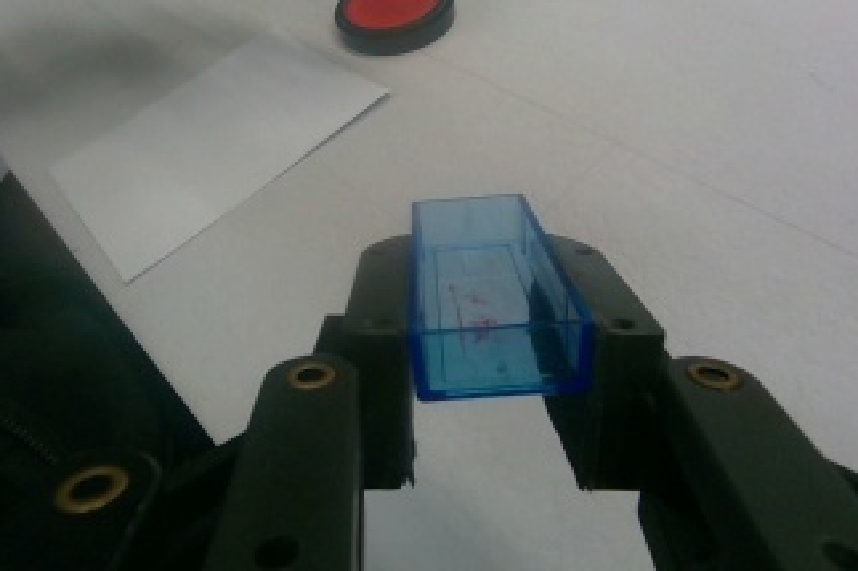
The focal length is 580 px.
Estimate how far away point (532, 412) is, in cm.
18.7
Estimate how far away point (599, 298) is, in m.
0.082
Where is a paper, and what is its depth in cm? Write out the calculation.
Pixel: (208, 144)
Opposite edges: (89, 225), (330, 64)
Apparent span = sqrt((330 - 89)**2 + (225 - 64)**2) = 290 px
Physical span ~ 14.8 cm
Distance from the camera = focal length * physical span / apparent span = 580 * 14.8 / 290 = 29.6 cm
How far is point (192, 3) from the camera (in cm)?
39.0
